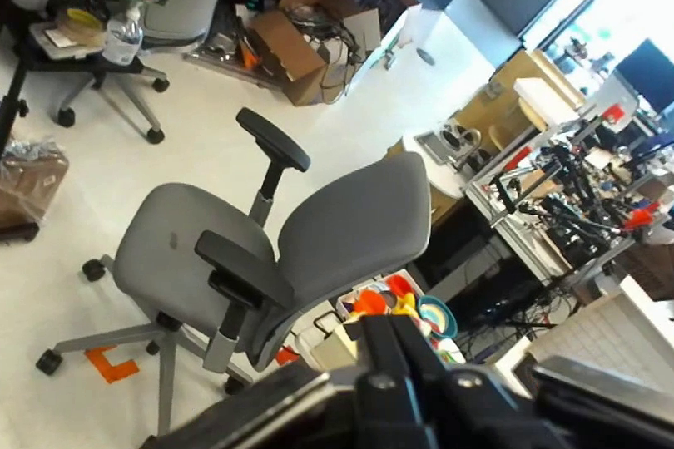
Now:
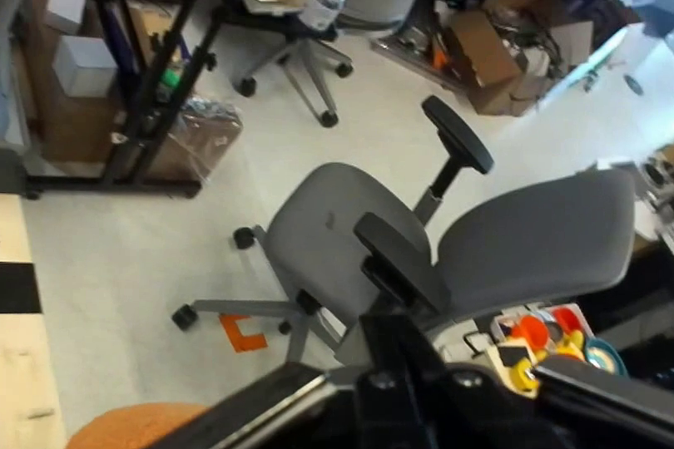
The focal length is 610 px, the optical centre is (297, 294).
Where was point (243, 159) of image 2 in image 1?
[77, 191]
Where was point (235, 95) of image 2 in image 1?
[54, 128]
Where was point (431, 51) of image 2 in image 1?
[240, 53]
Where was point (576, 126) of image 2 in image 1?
[384, 102]
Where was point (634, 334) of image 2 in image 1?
[461, 281]
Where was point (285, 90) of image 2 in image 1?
[106, 113]
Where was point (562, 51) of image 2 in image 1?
[357, 39]
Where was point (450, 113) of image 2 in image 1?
[264, 122]
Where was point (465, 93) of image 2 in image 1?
[280, 89]
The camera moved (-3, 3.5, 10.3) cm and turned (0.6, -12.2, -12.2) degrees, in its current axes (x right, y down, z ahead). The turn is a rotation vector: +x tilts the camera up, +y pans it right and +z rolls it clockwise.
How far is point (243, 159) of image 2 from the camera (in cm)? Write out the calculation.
Match in image 1: (77, 191)
Lens distortion: small
Without the rotation = (77, 191) rotated by (-0.6, 12.2, 12.2) degrees = (239, 174)
Parallax in y = 174 - 159 = 15 px
Pixels from centre = 174 - 294 = -120 px
Depth = (focal length * move down - pixels from centre * move ahead) / parallax = (610 * 3.5 - (-120) * 10.3) / 15 = (2135 - (-1236)) / 15 = 3371 / 15 = 224.7 cm
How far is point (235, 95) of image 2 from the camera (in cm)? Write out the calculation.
Match in image 1: (54, 128)
Lens distortion: small
Without the rotation = (54, 128) rotated by (-0.6, 12.2, 12.2) degrees = (231, 112)
Parallax in y = 112 - 95 = 17 px
Pixels from centre = 112 - 294 = -182 px
Depth = (focal length * move down - pixels from centre * move ahead) / parallax = (610 * 3.5 - (-182) * 10.3) / 17 = (2135 - (-1874.6)) / 17 = 4009.6 / 17 = 235.9 cm
